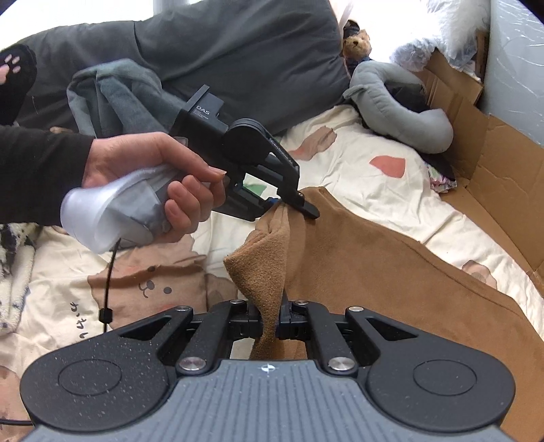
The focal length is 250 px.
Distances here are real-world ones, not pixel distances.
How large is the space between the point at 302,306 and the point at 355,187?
0.37 meters

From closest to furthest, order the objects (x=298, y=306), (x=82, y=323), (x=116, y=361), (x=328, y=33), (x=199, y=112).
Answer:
1. (x=116, y=361)
2. (x=298, y=306)
3. (x=199, y=112)
4. (x=82, y=323)
5. (x=328, y=33)

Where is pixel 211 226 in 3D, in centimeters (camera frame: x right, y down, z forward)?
(-8.6, -0.1, 37.2)

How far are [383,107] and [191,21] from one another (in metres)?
0.45

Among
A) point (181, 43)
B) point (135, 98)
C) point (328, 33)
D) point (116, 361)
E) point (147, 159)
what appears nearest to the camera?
point (116, 361)

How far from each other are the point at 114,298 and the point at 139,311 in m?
0.05

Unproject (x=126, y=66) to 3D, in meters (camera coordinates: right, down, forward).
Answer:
(-0.254, -0.289, 0.325)

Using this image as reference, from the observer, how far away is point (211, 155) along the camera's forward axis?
208 mm

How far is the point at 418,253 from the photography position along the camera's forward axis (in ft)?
1.03

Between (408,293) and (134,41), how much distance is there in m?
0.69

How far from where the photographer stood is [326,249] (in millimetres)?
323

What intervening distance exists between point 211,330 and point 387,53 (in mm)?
815

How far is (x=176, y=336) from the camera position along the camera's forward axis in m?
0.07

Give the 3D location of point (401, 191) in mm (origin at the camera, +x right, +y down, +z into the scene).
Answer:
(236, -63, 400)

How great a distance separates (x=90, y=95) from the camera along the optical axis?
35.9 cm

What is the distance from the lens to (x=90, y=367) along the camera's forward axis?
4.2 centimetres

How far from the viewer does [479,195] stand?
1.496 ft

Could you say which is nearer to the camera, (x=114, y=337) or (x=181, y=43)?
(x=114, y=337)

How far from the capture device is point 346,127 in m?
0.52

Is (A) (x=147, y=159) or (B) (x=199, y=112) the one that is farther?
(B) (x=199, y=112)

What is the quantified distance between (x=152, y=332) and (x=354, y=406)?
0.06 metres

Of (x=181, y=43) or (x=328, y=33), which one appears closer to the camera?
(x=181, y=43)

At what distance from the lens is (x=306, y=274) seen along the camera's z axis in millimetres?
298
